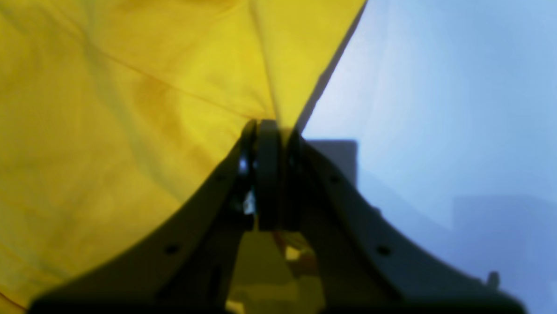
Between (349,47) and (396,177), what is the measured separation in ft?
0.21

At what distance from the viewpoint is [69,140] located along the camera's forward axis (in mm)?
144

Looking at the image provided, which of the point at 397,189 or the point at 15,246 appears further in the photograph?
the point at 15,246

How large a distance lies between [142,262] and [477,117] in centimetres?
13.0

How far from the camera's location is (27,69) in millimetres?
142

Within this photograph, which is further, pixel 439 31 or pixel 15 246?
pixel 15 246

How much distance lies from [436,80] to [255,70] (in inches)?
3.17

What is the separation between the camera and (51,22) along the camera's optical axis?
0.14 m

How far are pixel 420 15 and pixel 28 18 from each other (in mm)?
200

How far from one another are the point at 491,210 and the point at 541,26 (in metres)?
0.08

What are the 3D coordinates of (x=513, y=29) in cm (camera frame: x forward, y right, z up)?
(10.1, 9.3, 5.1)

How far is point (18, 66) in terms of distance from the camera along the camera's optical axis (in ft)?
0.47

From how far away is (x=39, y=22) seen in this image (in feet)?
0.45

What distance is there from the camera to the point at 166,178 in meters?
0.14

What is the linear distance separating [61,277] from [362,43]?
8.80 inches

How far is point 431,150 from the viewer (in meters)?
0.11

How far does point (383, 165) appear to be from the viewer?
11.9 centimetres

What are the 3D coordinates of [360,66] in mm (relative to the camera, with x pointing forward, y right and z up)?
(114, 36, 40)

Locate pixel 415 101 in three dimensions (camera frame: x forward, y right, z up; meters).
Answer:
(0.111, 0.059, 0.024)

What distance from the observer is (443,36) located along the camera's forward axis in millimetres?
106
